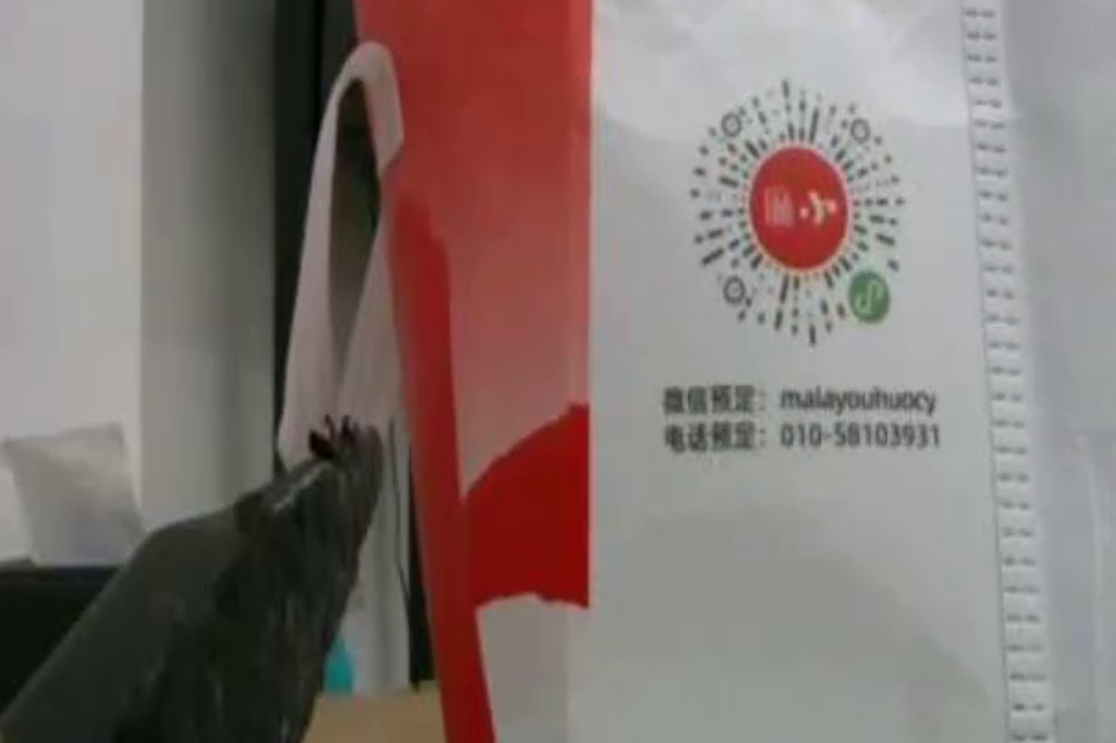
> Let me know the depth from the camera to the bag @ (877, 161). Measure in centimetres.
19.6 centimetres
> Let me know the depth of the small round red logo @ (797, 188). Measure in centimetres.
19.4 centimetres
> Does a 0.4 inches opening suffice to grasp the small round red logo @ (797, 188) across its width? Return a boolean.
false
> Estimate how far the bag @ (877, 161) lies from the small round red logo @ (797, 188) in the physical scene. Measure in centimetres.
1.8 centimetres
